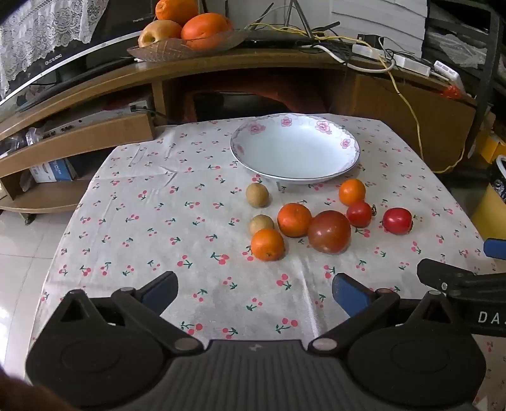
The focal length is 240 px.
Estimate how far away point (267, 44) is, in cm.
41.4
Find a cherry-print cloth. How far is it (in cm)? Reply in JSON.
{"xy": [177, 228], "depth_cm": 25.6}
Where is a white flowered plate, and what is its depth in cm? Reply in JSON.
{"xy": [348, 149], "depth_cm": 31.4}
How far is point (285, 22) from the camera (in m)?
0.577
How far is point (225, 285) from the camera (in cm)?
20.7
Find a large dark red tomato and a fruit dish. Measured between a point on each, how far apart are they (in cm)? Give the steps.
Large dark red tomato: at (330, 231), depth ≈ 20.7 cm
Fruit dish: at (187, 47), depth ≈ 29.8 cm
Gap across the image ≈ 34.2 cm
Depth gap = 29.8 - 20.7 = 9.1 cm
Total distance = √(gap across the image² + depth gap²) = √(34.2² + 9.1²) = 35.4 cm
